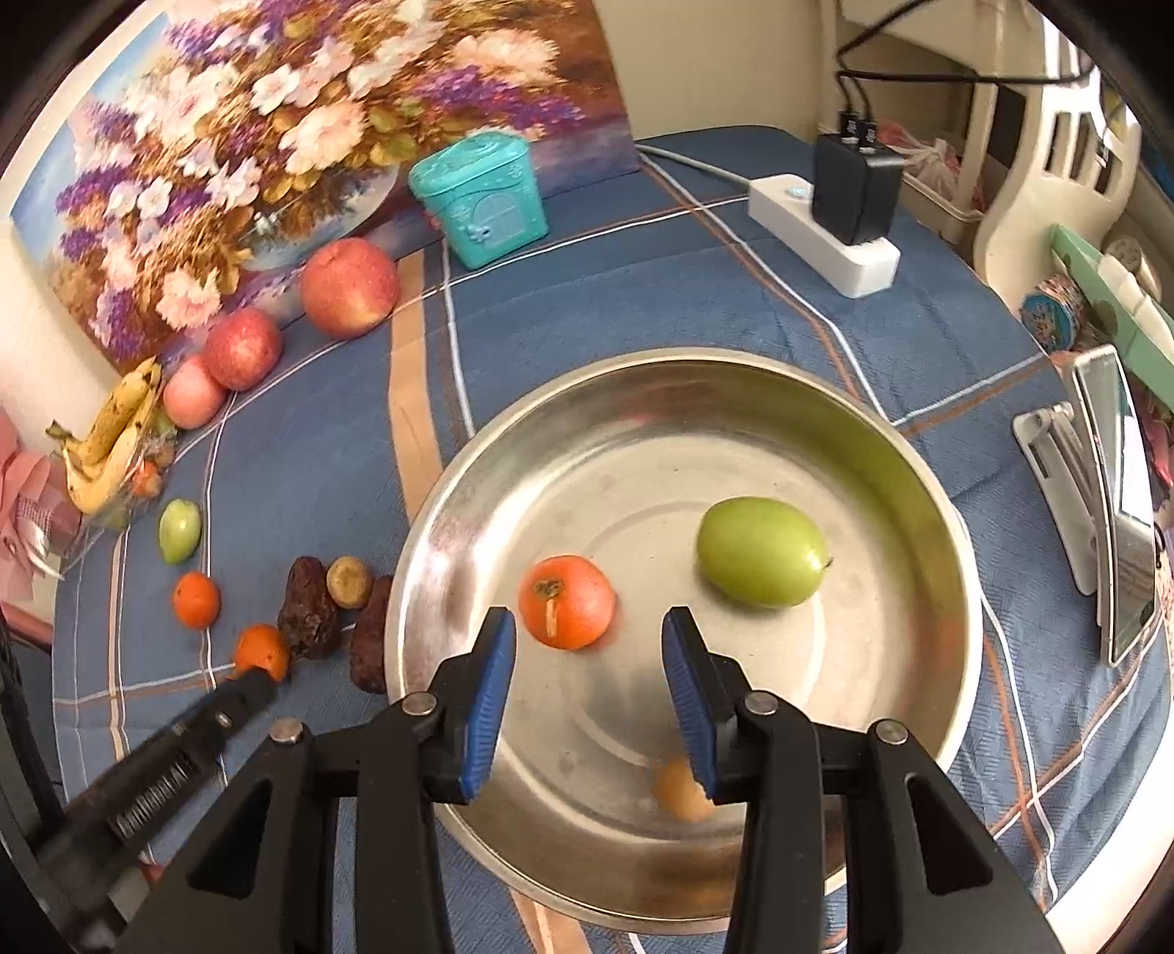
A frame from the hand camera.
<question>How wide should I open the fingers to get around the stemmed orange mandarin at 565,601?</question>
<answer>roughly 3.8 cm</answer>
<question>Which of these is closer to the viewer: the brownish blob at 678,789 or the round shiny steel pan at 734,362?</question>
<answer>the brownish blob</answer>
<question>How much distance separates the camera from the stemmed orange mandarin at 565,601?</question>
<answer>roughly 15.9 cm</answer>
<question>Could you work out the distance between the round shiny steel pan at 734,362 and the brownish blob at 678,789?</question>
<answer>roughly 17.6 cm</answer>
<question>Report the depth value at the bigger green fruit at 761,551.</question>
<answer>roughly 15.4 cm</answer>
